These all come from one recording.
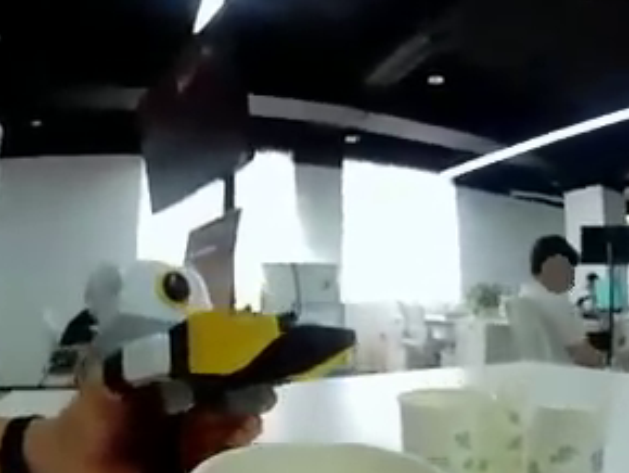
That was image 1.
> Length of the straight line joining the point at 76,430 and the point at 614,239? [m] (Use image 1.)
4.03
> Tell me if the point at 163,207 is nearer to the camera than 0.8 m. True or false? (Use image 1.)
False
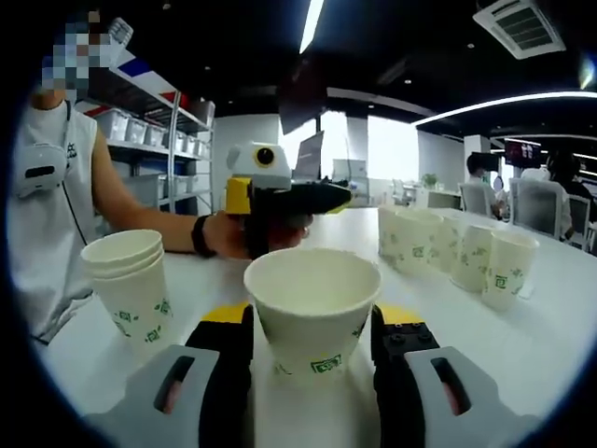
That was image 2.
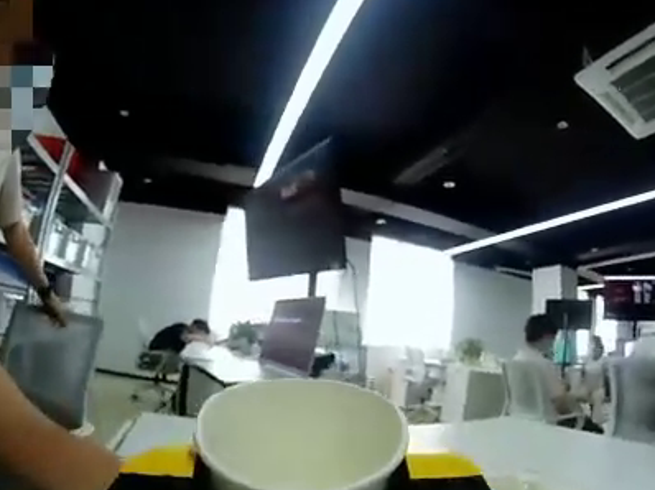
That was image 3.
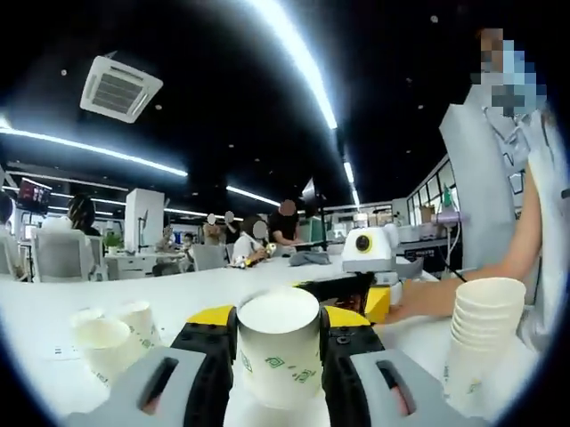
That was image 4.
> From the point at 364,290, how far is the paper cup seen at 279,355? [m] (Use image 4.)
0.19
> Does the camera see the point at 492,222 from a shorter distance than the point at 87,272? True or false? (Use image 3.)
False
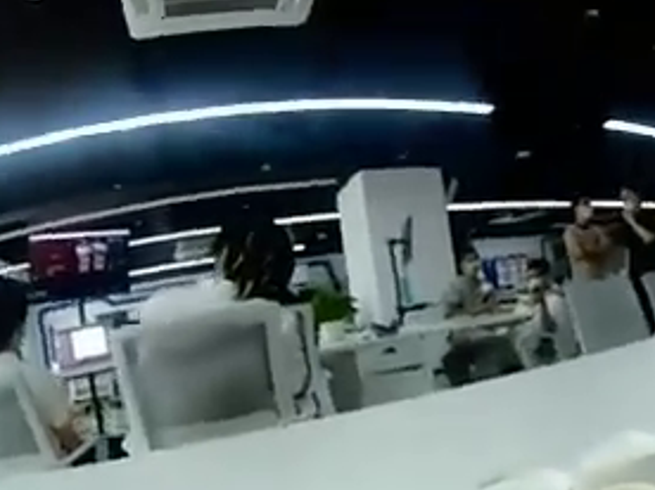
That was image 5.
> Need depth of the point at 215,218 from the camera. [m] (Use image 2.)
0.28
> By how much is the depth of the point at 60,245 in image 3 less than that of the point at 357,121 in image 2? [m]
2.73
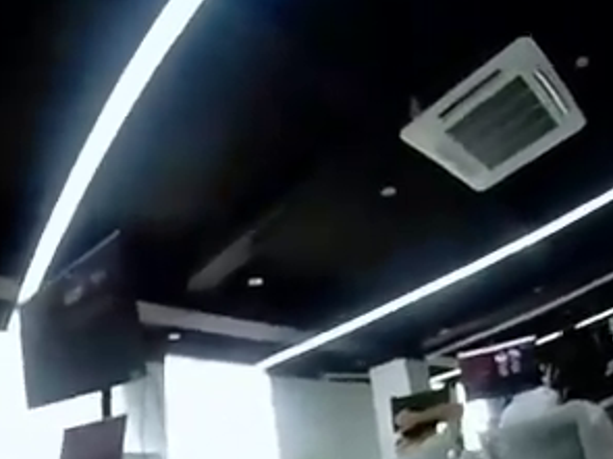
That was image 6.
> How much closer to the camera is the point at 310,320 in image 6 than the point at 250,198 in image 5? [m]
0.82
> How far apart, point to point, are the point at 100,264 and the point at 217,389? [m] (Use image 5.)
1.75
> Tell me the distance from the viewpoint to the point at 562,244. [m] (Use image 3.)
4.94
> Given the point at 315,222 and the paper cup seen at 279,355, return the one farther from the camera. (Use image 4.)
point at 315,222
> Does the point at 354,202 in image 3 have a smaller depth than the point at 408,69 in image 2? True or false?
False
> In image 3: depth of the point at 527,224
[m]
4.68
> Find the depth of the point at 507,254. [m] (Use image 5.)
5.45
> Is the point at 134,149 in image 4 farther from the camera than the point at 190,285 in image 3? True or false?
False
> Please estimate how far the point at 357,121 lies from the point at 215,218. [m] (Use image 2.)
5.31
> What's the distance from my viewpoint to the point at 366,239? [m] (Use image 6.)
3.96
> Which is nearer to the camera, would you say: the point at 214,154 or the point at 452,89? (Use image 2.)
point at 452,89
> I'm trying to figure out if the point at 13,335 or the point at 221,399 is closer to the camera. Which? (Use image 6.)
point at 13,335
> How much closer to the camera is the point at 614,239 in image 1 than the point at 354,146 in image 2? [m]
1.52
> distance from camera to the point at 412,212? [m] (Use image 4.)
5.44
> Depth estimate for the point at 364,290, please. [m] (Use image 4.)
0.24
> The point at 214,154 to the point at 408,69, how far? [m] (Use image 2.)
4.70
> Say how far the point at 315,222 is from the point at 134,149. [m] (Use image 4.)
3.37
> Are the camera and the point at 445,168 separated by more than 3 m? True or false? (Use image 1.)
True
